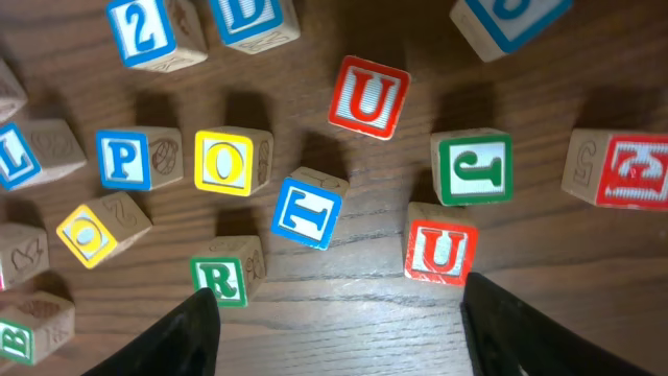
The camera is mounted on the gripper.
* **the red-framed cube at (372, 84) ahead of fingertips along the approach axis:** 8 cm
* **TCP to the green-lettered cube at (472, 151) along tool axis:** 7 cm
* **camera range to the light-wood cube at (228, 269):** 18 cm
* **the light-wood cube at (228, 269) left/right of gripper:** left
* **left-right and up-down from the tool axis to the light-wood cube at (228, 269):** left 5 cm, down 4 cm
